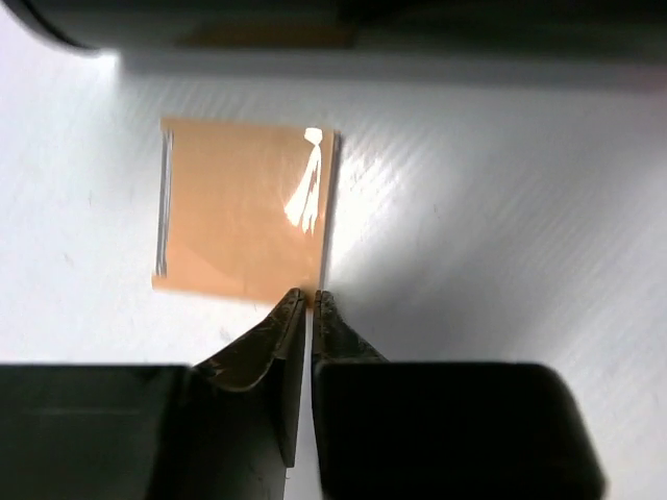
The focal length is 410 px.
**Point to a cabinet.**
can't see any cabinet

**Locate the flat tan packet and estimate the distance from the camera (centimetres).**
(245, 208), 16.1 centimetres

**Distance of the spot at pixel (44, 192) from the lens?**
about 17.7 centimetres

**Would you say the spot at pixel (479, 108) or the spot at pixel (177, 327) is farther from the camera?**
the spot at pixel (177, 327)

